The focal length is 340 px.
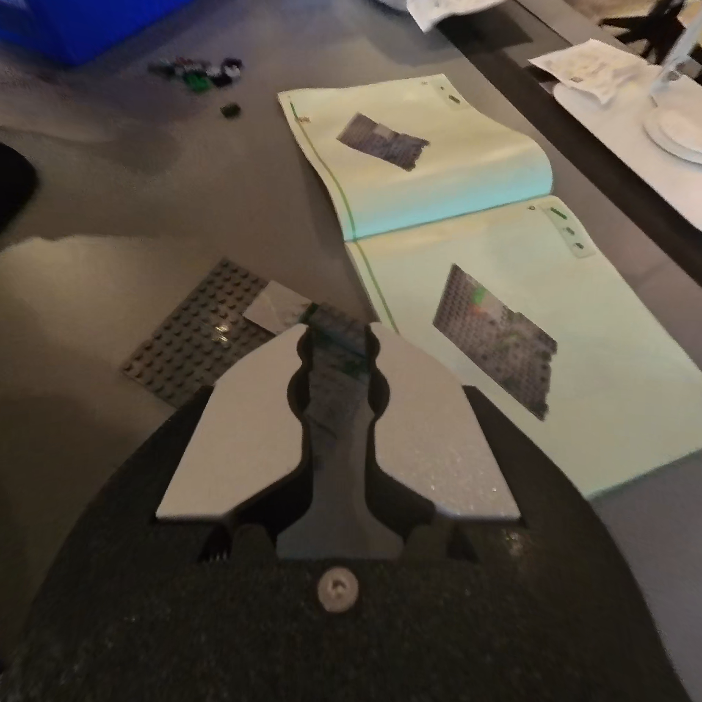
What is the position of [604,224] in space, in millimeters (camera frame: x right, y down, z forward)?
(198, -99, 275)

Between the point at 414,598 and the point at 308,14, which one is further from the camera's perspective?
the point at 308,14

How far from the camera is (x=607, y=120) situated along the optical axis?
333 mm

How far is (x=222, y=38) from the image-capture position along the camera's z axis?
14.28 inches

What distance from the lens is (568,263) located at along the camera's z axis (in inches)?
9.85

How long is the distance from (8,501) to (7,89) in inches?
14.74

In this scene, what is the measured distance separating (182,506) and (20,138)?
382 millimetres

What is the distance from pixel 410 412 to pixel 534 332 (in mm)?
173

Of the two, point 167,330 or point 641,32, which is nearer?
point 167,330

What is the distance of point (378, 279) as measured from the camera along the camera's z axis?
0.758 feet

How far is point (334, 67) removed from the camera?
35.1 cm

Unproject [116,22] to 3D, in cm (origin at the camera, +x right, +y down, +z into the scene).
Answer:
(-23.5, -32.7, 33.0)

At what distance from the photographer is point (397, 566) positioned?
0.172 feet

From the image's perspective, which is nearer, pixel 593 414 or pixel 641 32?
pixel 593 414

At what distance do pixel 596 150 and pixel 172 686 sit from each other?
43.0 centimetres

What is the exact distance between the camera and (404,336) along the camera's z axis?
21.4 cm

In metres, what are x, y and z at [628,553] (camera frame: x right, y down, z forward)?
(0.135, 0.099, 0.173)

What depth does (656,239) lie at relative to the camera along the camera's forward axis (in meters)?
0.271

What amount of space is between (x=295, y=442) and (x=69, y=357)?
7.64 inches

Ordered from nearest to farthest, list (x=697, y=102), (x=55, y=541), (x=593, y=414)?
(x=55, y=541), (x=593, y=414), (x=697, y=102)

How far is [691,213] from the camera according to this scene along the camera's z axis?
0.930ft

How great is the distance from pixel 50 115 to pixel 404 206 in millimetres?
322

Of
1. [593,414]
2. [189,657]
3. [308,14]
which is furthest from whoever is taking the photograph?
[308,14]
